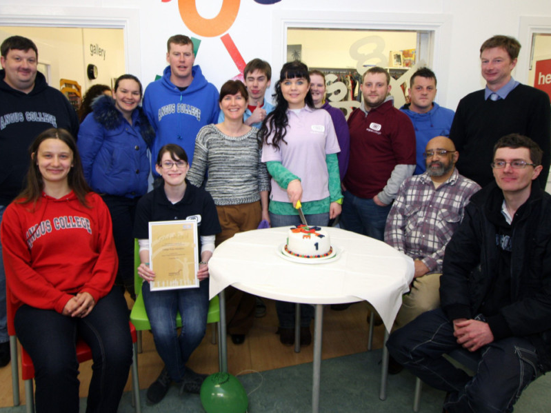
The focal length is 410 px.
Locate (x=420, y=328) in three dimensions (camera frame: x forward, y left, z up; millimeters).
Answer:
(1917, -669, -564)

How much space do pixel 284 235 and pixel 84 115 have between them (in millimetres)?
2130

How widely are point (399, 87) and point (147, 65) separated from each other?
2112 millimetres

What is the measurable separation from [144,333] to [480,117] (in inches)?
102

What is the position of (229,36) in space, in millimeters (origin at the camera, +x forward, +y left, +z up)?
(3244, 358, 1339)

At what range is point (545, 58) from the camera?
363cm

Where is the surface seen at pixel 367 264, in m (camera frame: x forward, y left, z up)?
(1.85, -0.41, -0.26)

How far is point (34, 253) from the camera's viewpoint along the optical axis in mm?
1847

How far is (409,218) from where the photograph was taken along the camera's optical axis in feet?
8.03

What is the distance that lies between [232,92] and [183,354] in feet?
4.82

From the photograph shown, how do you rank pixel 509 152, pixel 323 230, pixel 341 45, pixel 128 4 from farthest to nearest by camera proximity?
pixel 341 45 > pixel 128 4 > pixel 323 230 > pixel 509 152

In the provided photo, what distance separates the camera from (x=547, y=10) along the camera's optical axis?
3.48 metres

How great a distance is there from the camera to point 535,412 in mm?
2065

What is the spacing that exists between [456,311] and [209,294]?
3.64ft

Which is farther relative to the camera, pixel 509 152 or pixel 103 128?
pixel 103 128

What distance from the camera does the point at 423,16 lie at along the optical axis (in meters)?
3.35

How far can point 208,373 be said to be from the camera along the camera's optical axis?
2.38 m

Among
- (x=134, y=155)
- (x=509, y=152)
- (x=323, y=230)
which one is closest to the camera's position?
(x=509, y=152)

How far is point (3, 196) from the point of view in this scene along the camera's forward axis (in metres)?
2.39

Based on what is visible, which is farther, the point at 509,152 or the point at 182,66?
the point at 182,66

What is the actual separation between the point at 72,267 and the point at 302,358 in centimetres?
143

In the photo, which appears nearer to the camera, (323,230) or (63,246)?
(63,246)

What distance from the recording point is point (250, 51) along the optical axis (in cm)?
329
